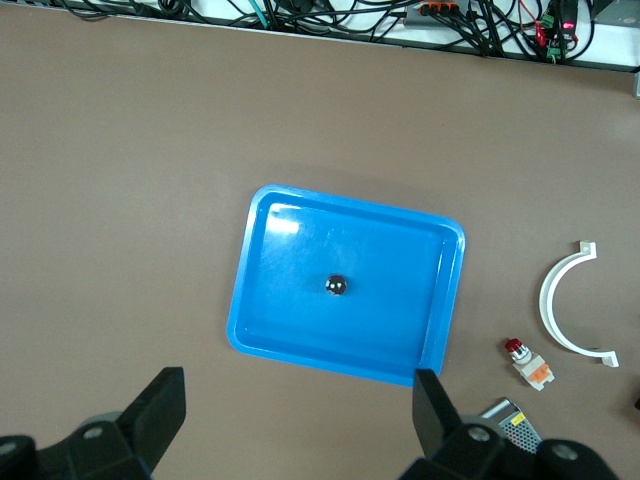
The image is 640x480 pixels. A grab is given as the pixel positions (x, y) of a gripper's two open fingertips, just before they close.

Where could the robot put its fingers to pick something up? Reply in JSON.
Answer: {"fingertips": [[509, 373], [538, 349]]}

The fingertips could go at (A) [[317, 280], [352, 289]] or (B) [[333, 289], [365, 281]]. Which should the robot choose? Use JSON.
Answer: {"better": "A", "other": "finger_hits_object"}

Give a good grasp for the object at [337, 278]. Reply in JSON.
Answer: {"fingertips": [[319, 287], [351, 279]]}

